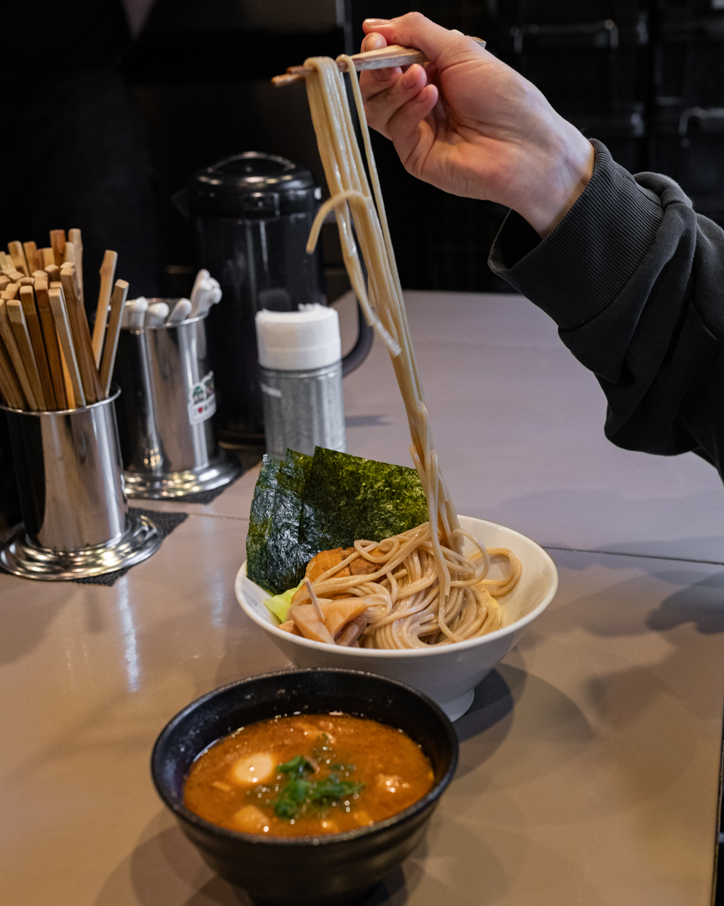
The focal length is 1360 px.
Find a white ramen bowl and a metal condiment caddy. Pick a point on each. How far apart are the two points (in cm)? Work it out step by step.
White ramen bowl: pixel (436, 660), depth ≈ 70.9 cm
Metal condiment caddy: pixel (168, 411), depth ≈ 105.6 cm
Difference in the image plane ≈ 23.5 cm
Depth difference = 105.6 - 70.9 = 34.7 cm
Distance = √(difference in the image plane² + depth difference²) = √(23.5² + 34.7²) = 41.9 cm
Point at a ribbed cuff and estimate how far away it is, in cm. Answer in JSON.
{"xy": [582, 247], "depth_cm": 86.1}
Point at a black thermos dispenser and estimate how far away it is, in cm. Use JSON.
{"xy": [253, 268], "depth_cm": 113.4}
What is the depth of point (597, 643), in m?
0.840
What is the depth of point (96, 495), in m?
0.938
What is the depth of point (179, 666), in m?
0.832
